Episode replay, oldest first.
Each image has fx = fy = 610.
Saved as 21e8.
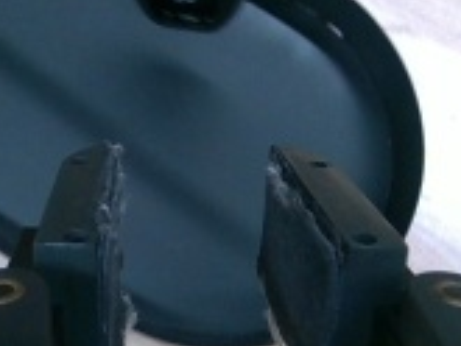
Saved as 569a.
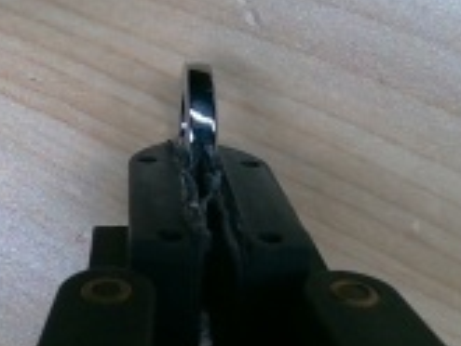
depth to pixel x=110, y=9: 10.3 cm.
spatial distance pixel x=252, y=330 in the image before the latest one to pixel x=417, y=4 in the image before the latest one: 15.7 cm.
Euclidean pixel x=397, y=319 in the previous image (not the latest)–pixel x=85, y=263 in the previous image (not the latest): 3.9 cm.
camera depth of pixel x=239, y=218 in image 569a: 7.9 cm.
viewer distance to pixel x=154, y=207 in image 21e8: 25.2 cm.
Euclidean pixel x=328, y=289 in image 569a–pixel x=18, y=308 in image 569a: 6.1 cm.
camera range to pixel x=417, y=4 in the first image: 27.7 cm.
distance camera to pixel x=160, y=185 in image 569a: 8.3 cm.
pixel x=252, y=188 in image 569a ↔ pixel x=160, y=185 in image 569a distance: 1.2 cm.
